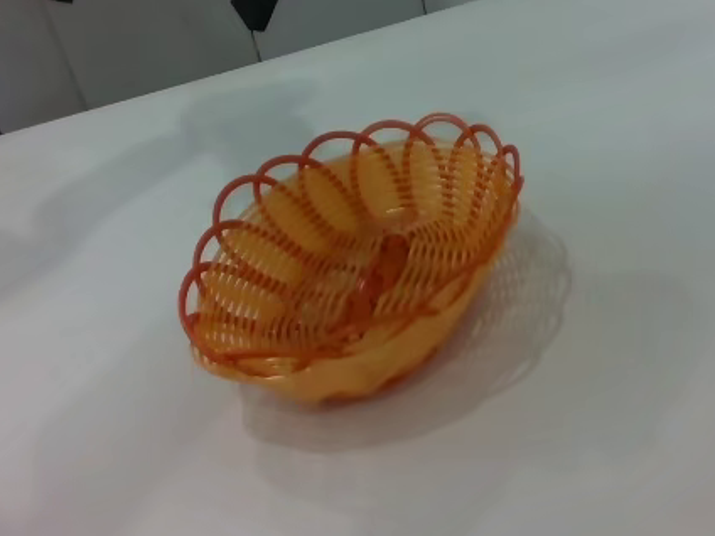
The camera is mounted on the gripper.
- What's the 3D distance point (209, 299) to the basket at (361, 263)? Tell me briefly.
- About 77mm.
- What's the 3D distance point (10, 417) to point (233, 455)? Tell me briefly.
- About 113mm.
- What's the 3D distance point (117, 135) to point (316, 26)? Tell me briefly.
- About 1556mm.
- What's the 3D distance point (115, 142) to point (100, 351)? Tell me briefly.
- About 248mm.
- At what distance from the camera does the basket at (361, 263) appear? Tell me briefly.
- The camera is 483mm from the basket at (361, 263).
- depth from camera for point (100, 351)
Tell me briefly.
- Roughly 483mm from the viewpoint.
